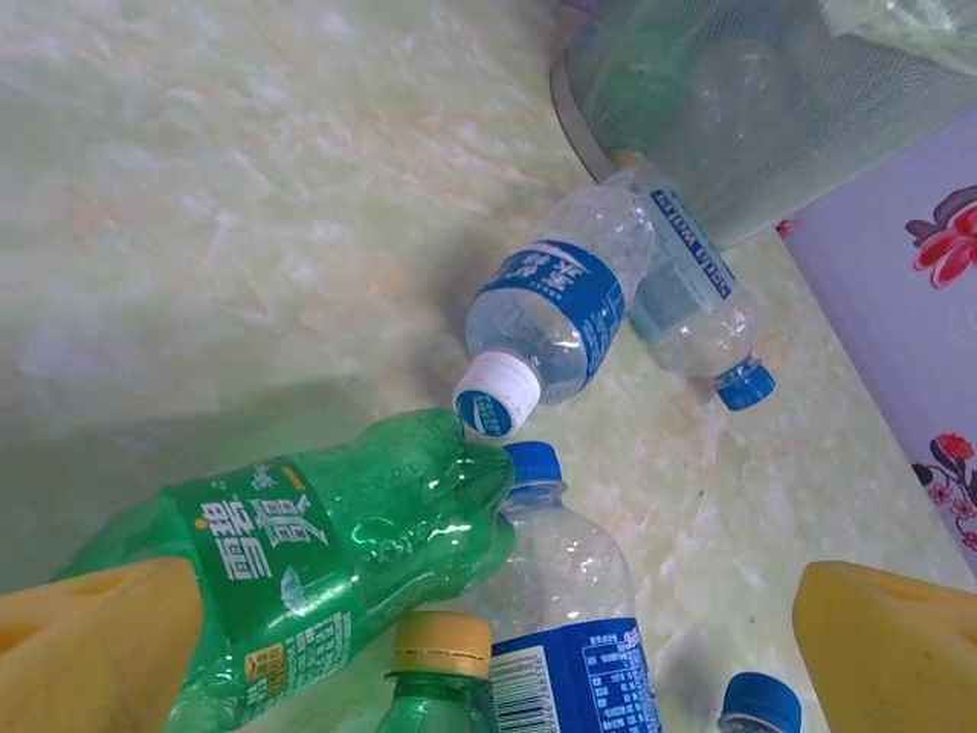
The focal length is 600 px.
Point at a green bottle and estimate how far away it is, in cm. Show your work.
Pixel: (313, 548)
Edges: (253, 465), (361, 648)
Span in the image = √((361 - 253)² + (648 - 465)²) = 212 px
Real span ≈ 5.5 cm
Depth = focal length × real span / span in the image = 600 × 5.5 / 212 = 15.6 cm
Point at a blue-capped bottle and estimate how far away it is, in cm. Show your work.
Pixel: (544, 321)
Edges: (491, 281), (611, 341)
Span in the image = √((611 - 491)² + (341 - 281)²) = 134 px
Real span ≈ 5.8 cm
Depth = focal length × real span / span in the image = 600 × 5.8 / 134 = 26.0 cm
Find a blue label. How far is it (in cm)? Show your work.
Pixel: (551, 268)
Edges: (517, 254), (611, 341)
Span in the image = √((611 - 517)² + (341 - 254)²) = 128 px
Real span ≈ 5.7 cm
Depth = focal length × real span / span in the image = 600 × 5.7 / 128 = 26.7 cm
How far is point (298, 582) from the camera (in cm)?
14.0
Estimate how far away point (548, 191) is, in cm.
39.3
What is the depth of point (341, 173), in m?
0.290
